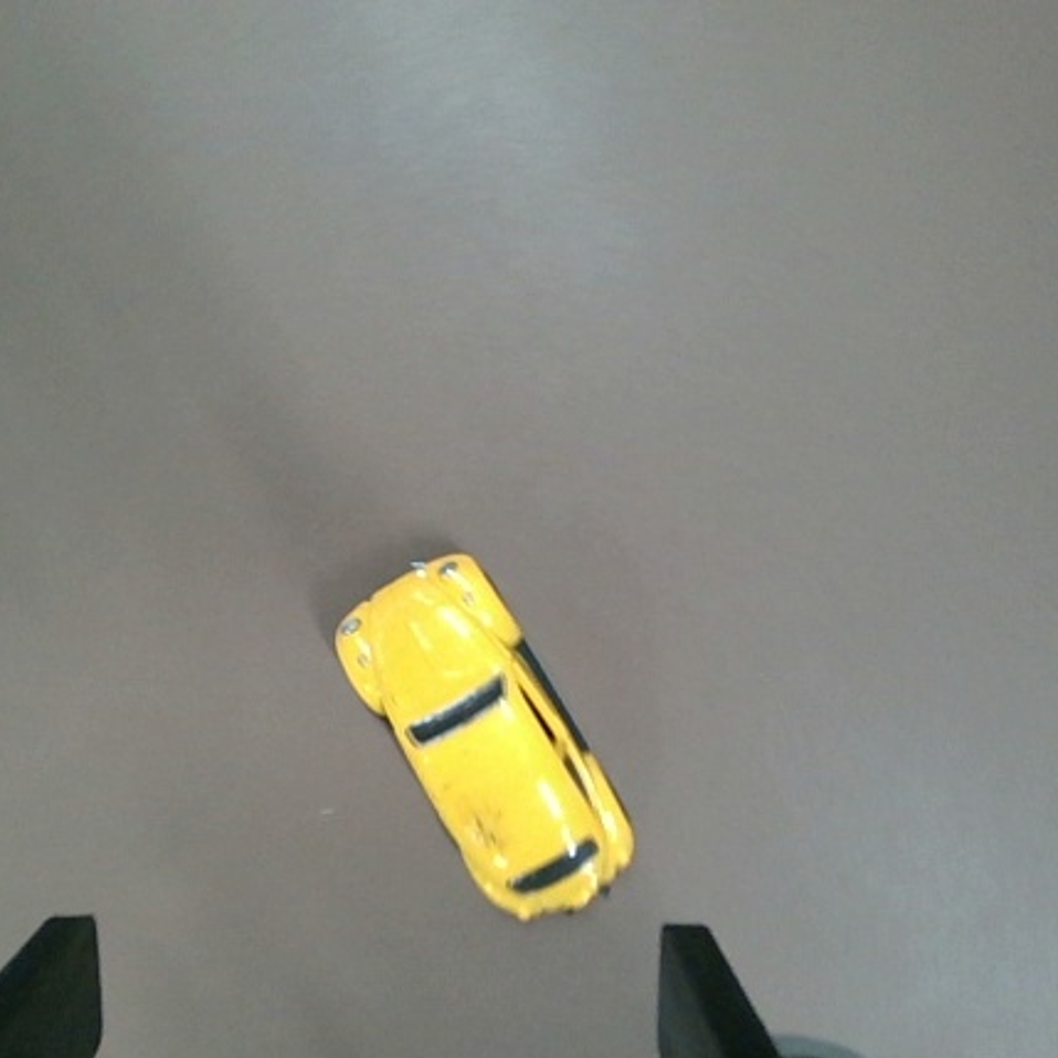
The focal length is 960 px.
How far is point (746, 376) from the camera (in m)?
0.264
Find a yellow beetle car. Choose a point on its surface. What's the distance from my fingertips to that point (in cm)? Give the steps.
Where the fingertips would meet: at (387, 943), depth ≈ 16.4 cm
Yellow beetle car: at (435, 654), depth ≈ 24.3 cm
Forward = object depth - fingertip depth = 24.3 - 16.4 = 7.9 cm
Right of the fingertips ≈ 0.7 cm
Down from the fingertips ≈ -4.5 cm
Distance = sqrt(forward^2 + right^2 + down^2) = sqrt(7.9^2 + 0.7^2 + (-4.5)^2) = 9.1 cm
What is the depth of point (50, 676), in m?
0.284
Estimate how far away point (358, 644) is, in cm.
25.2
